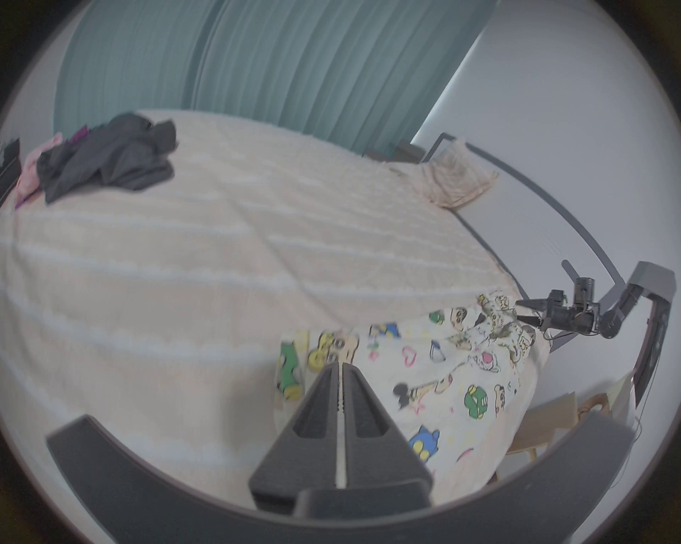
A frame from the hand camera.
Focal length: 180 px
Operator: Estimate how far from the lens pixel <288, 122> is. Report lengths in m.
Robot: The distance between the lens and pixel <288, 122> is 1.042 meters.
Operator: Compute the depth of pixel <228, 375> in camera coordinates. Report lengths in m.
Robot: The z-distance from the camera to pixel <228, 375> is 0.115 meters.
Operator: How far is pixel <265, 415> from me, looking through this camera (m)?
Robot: The depth of pixel <265, 415> is 0.108 meters.
